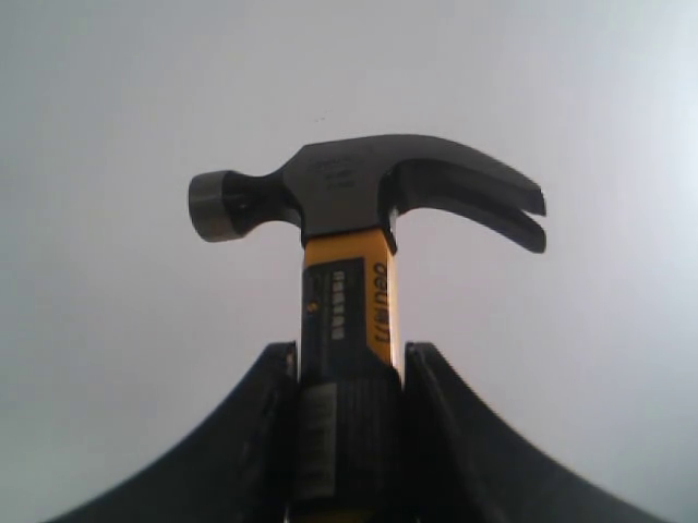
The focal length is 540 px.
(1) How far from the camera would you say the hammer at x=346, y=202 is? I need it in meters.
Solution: I'd say 0.127 m.
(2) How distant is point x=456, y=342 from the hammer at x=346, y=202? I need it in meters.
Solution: approx 0.517 m
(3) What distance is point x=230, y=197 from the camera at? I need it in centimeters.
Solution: Approximately 13.7 cm.
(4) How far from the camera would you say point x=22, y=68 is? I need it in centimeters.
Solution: The camera is 40.0 cm from point x=22, y=68.
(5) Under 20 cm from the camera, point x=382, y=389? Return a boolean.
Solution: True
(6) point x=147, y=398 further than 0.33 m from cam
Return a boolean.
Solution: True
